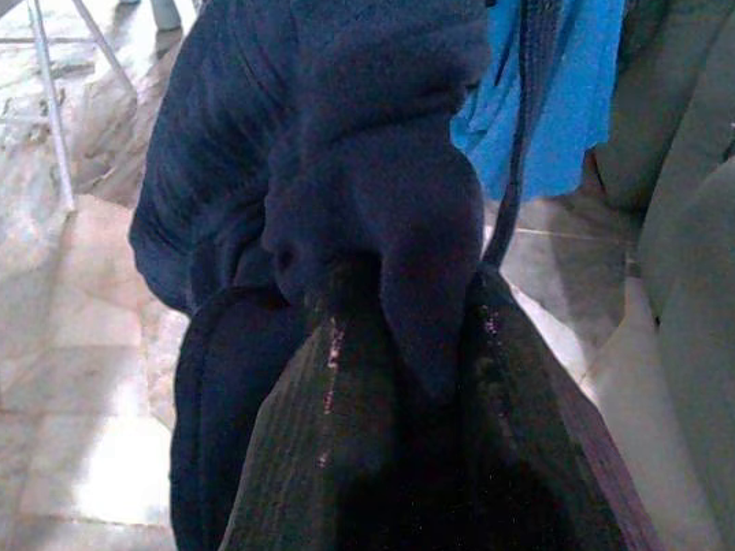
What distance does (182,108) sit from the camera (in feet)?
0.44

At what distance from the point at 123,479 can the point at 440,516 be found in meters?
0.87

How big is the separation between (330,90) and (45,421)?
966mm

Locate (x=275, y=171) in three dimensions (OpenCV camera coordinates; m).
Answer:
(-0.017, -0.020, 0.104)

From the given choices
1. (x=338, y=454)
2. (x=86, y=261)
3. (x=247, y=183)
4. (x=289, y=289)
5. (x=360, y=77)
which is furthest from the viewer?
(x=86, y=261)

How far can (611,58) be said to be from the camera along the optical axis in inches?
26.32

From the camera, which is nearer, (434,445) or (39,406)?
(434,445)

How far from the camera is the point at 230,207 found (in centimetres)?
14.0

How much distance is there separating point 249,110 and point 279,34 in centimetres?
2.4

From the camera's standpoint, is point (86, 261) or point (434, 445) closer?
point (434, 445)

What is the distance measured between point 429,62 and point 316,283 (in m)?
0.04

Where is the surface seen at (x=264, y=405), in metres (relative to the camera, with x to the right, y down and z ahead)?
(-0.012, 0.015, 0.066)

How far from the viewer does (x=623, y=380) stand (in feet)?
2.88

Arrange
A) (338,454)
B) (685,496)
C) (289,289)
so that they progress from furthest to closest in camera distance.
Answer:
1. (685,496)
2. (289,289)
3. (338,454)

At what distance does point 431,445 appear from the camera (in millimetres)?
69

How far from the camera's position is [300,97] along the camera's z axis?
0.09m

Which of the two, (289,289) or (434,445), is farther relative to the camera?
(289,289)

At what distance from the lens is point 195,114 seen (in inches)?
5.09

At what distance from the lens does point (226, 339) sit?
108mm

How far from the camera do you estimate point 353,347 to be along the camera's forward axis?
0.216ft

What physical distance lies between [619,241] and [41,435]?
1.03 meters

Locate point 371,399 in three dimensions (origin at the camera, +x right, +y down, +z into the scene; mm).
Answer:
(0, 14, 63)

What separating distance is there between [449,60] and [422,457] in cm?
5.4
